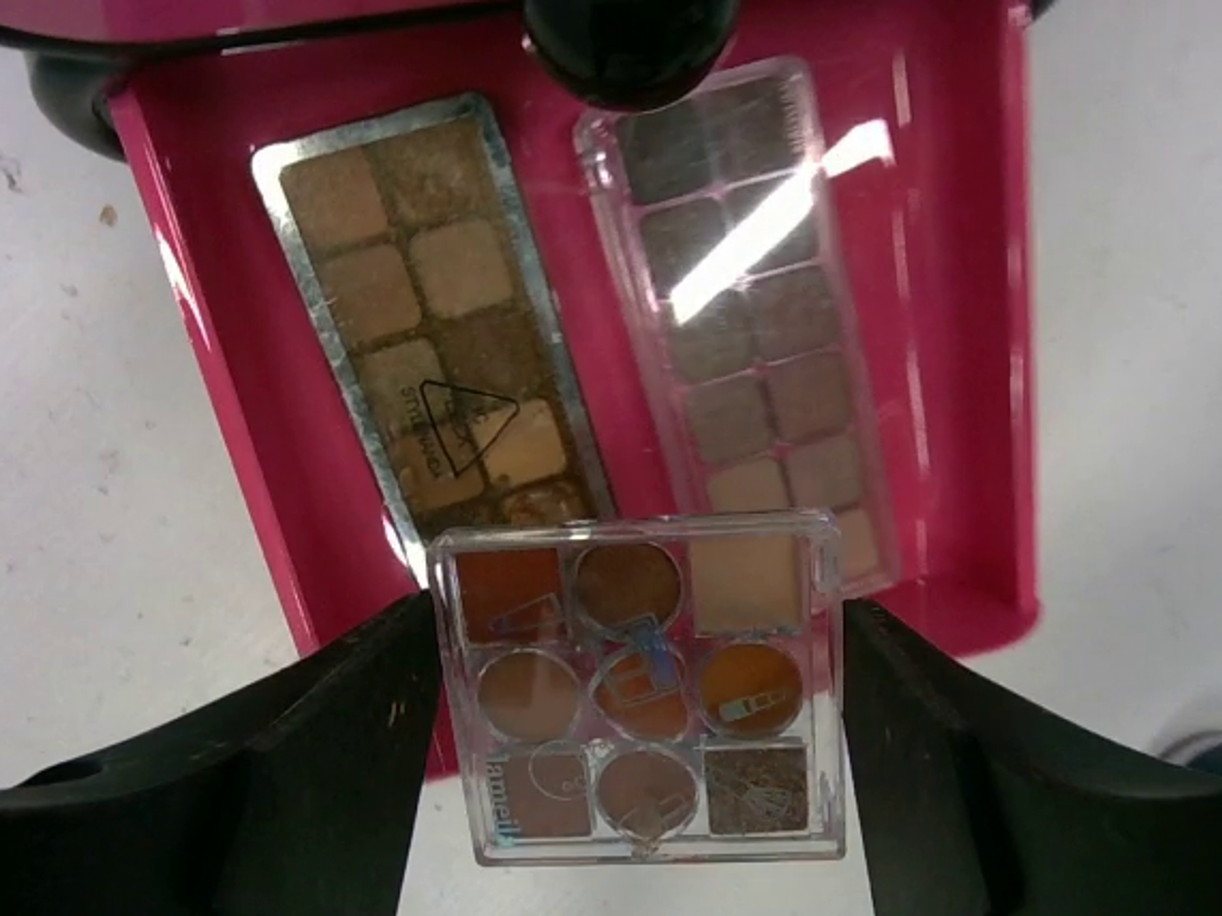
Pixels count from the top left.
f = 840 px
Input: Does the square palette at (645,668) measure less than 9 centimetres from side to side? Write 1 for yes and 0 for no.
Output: 1
